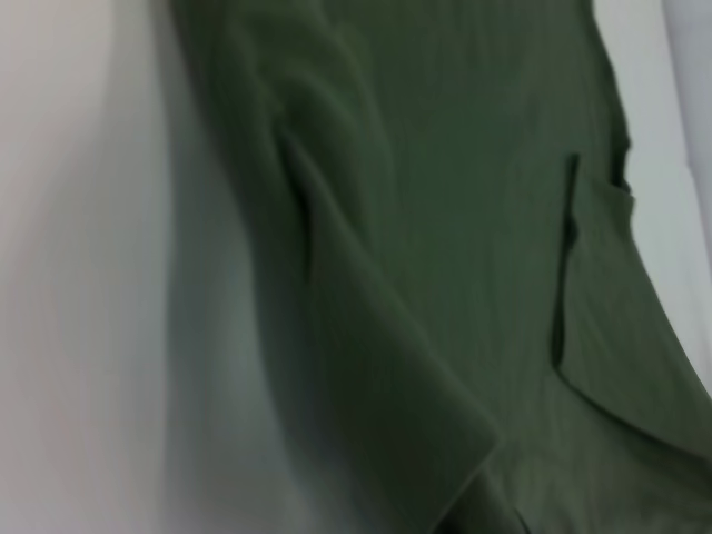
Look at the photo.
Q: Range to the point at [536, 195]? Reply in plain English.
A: The camera sees the point at [536, 195] at a depth of 17.1 in.
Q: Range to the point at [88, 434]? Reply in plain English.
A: The camera sees the point at [88, 434] at a depth of 6.7 in.
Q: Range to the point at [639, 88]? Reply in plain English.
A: The camera sees the point at [639, 88] at a depth of 28.2 in.
